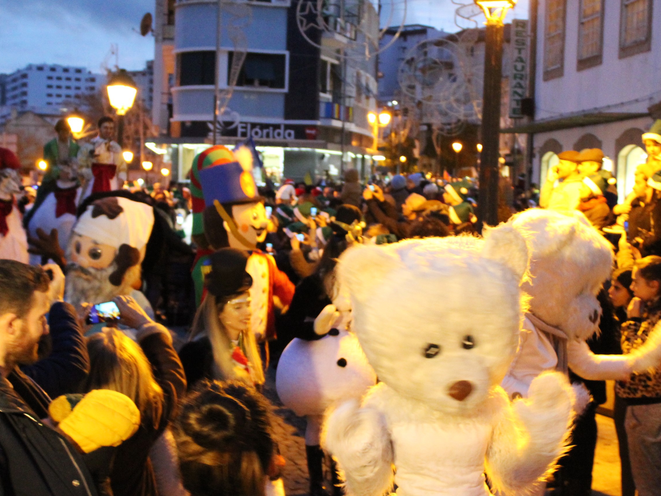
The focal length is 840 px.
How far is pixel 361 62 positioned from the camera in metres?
44.0

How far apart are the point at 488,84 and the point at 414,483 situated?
333cm

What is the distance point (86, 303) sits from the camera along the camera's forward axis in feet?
15.4

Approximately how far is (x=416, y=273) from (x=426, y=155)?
45.3 metres

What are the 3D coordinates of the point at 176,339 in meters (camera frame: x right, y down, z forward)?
(-1.95, 1.16, 10.68)

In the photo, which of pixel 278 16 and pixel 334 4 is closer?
pixel 334 4

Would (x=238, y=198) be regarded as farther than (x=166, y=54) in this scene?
No

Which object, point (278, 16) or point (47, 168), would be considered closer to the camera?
point (47, 168)

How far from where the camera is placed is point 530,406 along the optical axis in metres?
2.99

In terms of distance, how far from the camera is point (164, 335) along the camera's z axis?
12.6ft

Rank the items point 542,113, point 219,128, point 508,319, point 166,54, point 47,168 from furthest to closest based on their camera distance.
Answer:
point 166,54
point 219,128
point 542,113
point 47,168
point 508,319

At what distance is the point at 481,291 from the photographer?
270 cm

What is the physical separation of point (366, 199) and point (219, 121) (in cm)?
2579

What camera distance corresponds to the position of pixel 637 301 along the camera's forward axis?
4870 millimetres

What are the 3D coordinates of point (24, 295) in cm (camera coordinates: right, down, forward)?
(-99, 16, 274)

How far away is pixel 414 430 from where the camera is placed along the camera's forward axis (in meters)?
2.88

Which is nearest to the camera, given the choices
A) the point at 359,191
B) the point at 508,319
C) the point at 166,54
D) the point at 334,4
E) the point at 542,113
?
the point at 508,319

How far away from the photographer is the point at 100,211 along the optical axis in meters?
4.85

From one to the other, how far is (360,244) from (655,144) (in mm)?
5398

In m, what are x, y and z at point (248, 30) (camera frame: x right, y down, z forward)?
(-3.83, -10.15, 39.47)

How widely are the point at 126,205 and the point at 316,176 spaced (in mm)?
37966

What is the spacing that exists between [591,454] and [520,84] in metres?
19.5

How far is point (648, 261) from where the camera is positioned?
4.73 m
